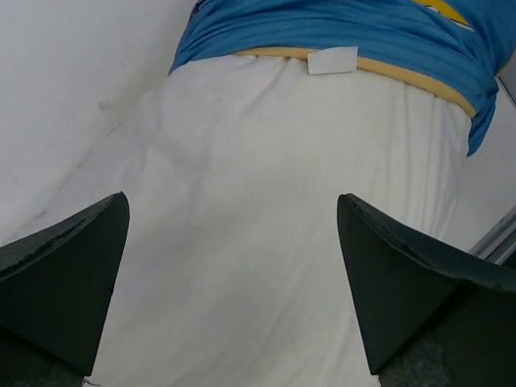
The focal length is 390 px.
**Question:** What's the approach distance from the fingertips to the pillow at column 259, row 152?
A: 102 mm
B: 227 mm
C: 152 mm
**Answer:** A

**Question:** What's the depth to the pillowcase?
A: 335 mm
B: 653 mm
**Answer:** A

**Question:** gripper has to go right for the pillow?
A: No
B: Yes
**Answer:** B

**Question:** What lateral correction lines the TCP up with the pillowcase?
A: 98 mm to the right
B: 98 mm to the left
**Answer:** A

